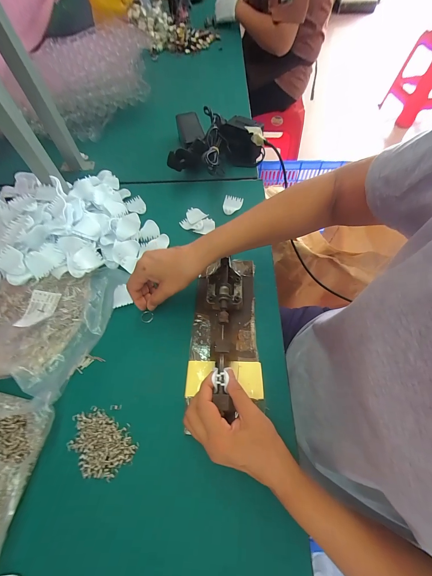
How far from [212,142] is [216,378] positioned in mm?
515

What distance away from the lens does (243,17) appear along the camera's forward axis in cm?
103.3

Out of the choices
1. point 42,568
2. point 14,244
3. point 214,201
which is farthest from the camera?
point 214,201

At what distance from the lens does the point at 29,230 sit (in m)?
0.43

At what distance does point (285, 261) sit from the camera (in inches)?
25.83

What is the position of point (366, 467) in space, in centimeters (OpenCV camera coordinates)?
(13.4, 16.1, 20.1)

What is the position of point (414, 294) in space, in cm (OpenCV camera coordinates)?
(16.5, 0.6, 19.7)

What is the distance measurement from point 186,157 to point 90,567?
0.68 metres

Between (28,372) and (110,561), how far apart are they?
27.5 centimetres

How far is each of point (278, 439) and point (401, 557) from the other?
0.461 feet

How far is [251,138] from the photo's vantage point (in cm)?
54.1

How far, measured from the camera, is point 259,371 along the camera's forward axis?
341mm

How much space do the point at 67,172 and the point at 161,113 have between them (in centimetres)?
34.7

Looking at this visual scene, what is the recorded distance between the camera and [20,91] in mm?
486

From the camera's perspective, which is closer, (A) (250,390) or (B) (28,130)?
(A) (250,390)

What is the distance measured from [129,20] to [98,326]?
1.27m

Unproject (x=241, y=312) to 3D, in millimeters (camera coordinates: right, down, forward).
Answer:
(42, 43, 393)

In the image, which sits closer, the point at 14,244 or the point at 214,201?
the point at 14,244

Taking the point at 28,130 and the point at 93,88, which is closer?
the point at 28,130

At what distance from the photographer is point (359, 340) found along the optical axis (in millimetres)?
237

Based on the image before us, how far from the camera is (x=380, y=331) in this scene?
214 mm

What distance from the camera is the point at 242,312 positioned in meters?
0.39

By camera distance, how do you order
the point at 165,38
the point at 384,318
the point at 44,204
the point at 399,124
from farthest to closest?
the point at 399,124 → the point at 165,38 → the point at 44,204 → the point at 384,318
